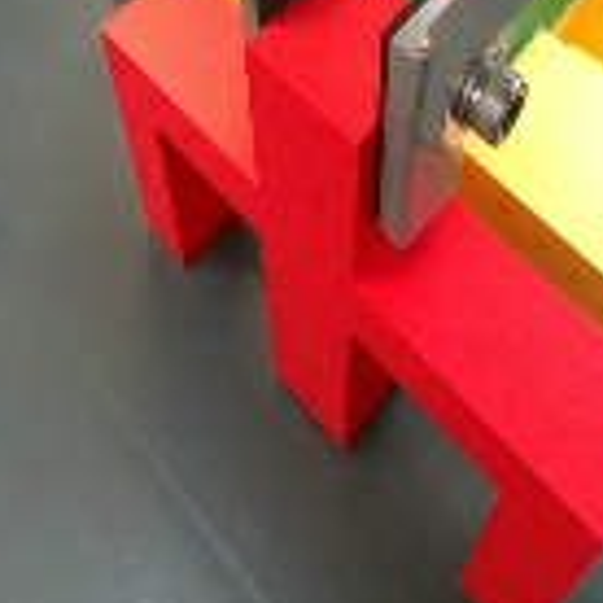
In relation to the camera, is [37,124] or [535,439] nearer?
[535,439]

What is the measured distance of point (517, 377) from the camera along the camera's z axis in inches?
5.70

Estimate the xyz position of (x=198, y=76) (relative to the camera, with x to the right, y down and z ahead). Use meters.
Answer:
(-0.028, -0.046, 0.186)

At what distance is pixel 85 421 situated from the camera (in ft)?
0.697

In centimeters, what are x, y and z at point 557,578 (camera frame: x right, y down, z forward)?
(5.7, 4.7, 15.2)

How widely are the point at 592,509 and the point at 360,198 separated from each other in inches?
2.55

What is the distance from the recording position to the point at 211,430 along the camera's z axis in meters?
0.211

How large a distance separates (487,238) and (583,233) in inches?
1.25

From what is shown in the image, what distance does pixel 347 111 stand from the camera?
0.132 meters

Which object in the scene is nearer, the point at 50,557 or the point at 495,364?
the point at 495,364

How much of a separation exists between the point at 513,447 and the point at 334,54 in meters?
0.070

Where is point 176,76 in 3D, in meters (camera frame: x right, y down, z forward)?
(-0.034, -0.046, 0.186)

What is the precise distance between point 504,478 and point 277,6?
9.0 cm

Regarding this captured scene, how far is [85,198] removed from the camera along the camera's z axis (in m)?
0.246

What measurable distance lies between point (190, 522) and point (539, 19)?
0.500ft

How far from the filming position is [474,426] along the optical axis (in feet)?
0.480

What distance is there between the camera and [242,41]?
19.1 cm

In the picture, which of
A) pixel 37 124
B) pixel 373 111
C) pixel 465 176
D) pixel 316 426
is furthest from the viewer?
pixel 37 124

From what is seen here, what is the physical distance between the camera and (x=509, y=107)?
116mm

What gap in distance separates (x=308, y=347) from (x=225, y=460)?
3.8 centimetres

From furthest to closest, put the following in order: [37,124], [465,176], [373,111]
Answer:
[37,124] → [465,176] → [373,111]

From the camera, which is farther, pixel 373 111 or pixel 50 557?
pixel 50 557

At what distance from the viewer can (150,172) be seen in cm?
22.2
